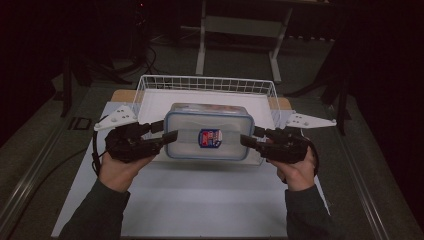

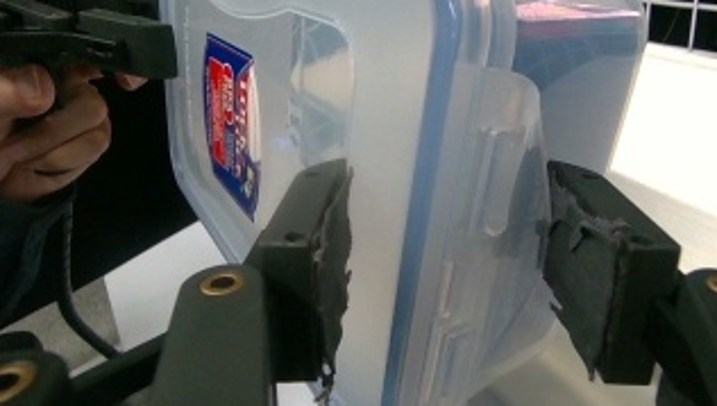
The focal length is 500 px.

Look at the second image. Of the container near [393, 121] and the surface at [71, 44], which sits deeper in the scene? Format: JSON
{"value": "surface at [71, 44]"}
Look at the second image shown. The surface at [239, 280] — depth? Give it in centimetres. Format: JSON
{"value_cm": 6.9}
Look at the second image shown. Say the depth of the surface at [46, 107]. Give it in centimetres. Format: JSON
{"value_cm": 23.2}
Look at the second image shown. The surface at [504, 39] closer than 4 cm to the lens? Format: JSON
{"value": false}
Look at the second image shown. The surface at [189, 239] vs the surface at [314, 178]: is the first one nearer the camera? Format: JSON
{"value": false}
